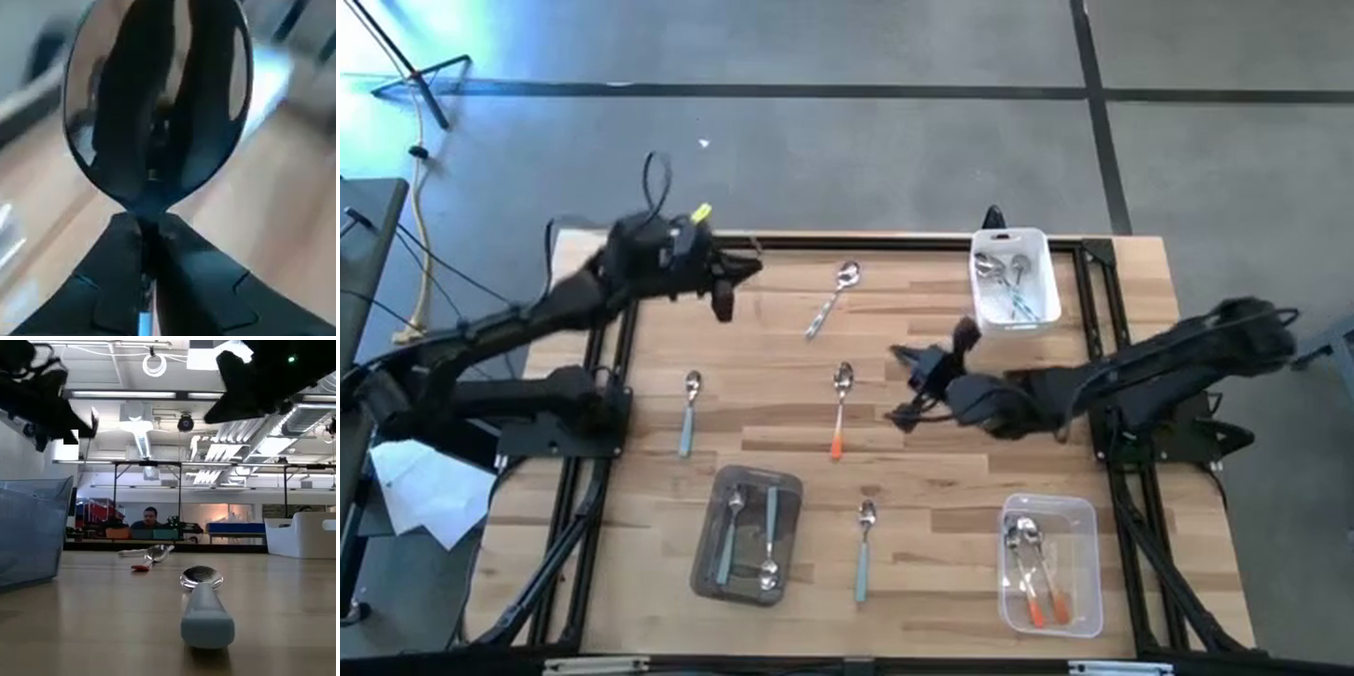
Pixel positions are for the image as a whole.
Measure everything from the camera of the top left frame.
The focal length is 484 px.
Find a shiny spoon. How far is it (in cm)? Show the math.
Position in the image: (160, 79)
Edges: (84, 18), (229, 154)
Size in pixels = √((229 - 84)² + (154 - 18)²) = 199 px
Actual size ≈ 3.9 cm
Depth = focal length · actual size / size in pixels = 484 · 3.9 / 199 = 9.5 cm
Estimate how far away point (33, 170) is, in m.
0.426
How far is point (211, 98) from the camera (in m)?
0.094
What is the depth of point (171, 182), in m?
0.097
